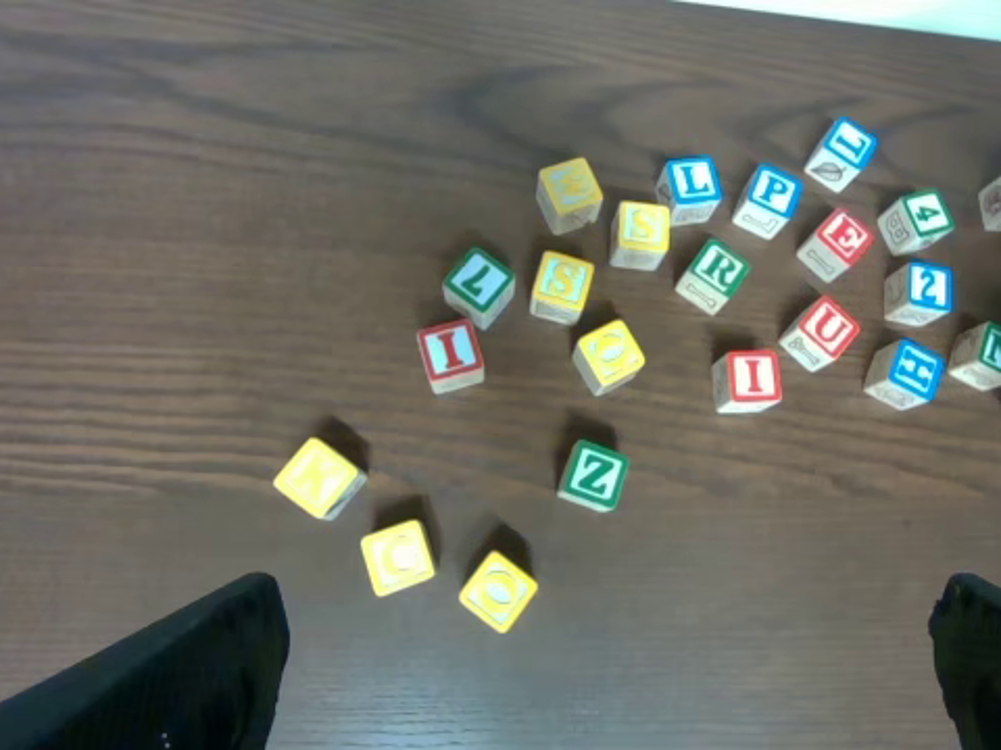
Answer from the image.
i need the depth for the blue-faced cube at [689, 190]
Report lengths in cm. 41.2 centimeters.
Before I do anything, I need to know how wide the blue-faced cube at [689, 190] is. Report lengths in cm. 3.8 centimeters.
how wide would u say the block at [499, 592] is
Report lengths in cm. 3.0 centimeters.
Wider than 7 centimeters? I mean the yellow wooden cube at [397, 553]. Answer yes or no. No.
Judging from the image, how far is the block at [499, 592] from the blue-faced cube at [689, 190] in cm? 25.5 centimeters.
